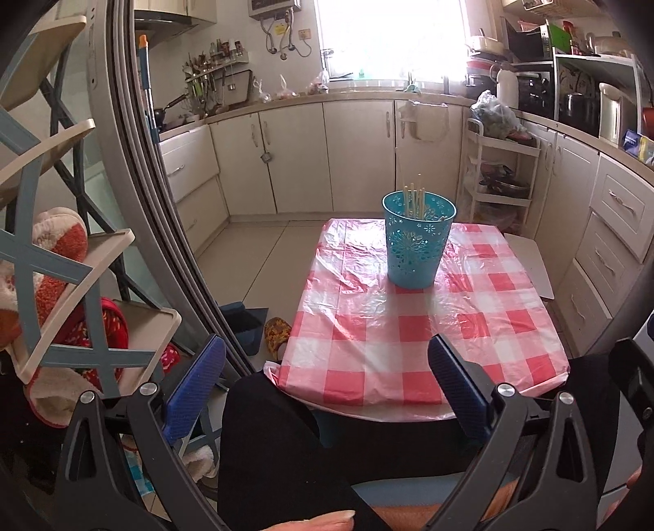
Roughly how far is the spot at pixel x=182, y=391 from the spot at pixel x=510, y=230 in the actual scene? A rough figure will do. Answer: Approx. 60 inches
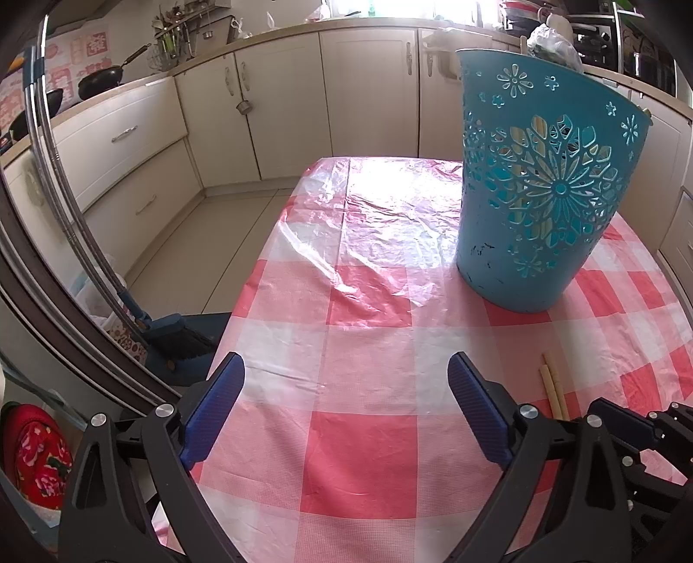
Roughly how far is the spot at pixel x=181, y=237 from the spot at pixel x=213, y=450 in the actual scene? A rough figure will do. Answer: Approx. 48 inches
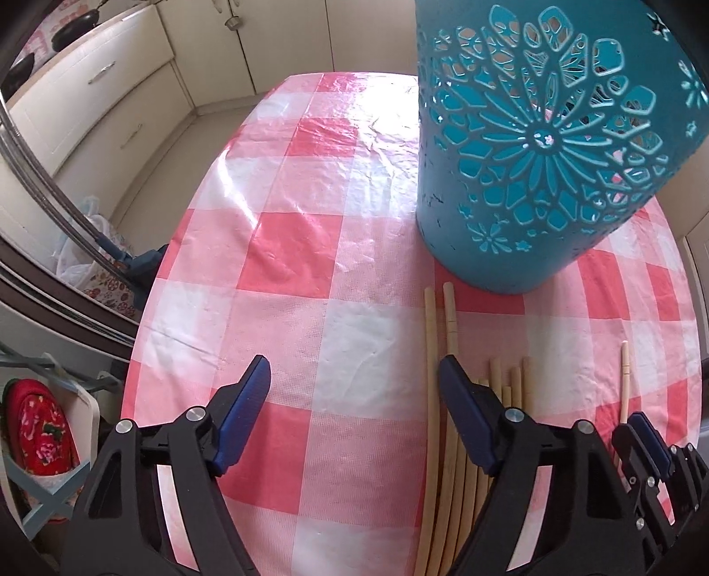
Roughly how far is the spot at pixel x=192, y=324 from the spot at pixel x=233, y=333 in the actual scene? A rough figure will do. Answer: Approx. 1 inch
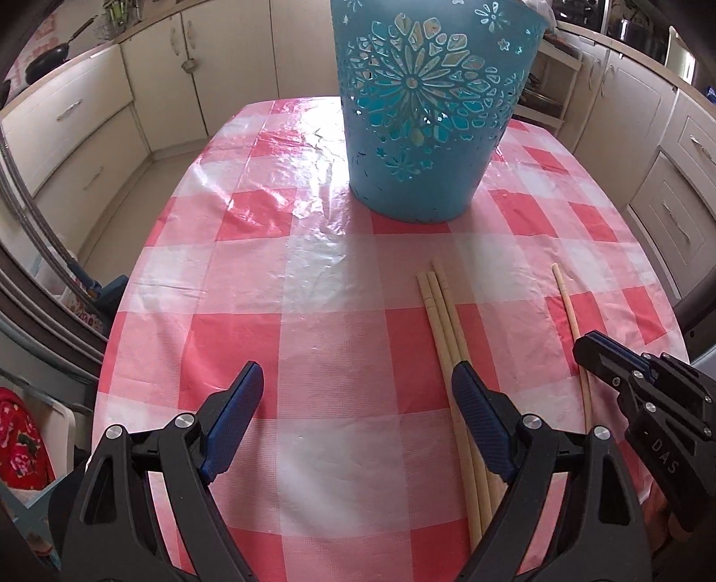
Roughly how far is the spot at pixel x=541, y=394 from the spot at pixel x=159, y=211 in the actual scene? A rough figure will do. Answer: Approx. 47 inches
